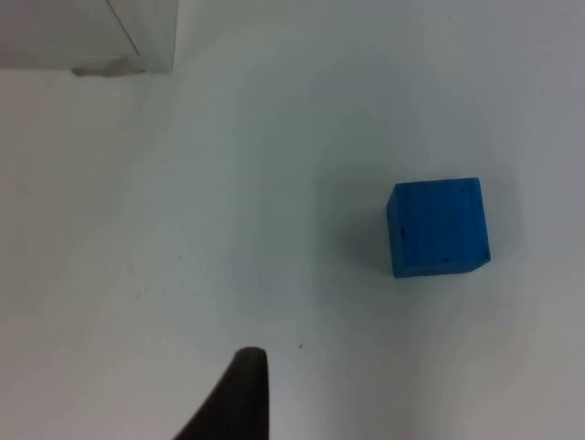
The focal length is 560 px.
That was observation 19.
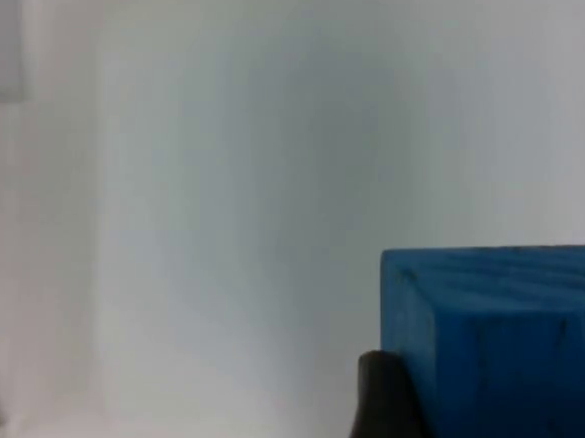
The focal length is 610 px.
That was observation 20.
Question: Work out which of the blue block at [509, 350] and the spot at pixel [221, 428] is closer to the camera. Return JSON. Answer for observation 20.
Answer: {"value": "blue block at [509, 350]"}

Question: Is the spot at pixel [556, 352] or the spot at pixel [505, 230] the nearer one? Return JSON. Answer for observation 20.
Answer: {"value": "spot at pixel [556, 352]"}

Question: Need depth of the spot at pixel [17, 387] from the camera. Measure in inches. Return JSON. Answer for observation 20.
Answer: {"value_in": 11.6}

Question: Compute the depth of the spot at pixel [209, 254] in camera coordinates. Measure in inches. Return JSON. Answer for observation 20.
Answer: {"value_in": 11.7}

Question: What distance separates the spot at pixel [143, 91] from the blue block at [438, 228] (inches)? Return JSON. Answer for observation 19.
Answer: {"value_in": 9.0}

